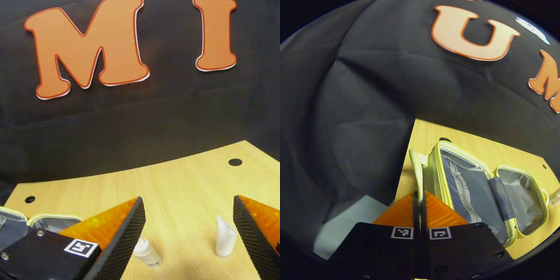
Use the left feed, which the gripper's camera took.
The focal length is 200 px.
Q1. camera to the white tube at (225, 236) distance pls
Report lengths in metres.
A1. About 0.280 m

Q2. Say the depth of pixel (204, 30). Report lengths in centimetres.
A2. About 48.2 cm

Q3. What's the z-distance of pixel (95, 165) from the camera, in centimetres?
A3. About 71.7 cm

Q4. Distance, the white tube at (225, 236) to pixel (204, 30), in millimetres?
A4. About 623 mm

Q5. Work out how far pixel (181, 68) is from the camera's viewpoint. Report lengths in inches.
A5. About 21.5 in

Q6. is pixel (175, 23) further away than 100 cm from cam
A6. No

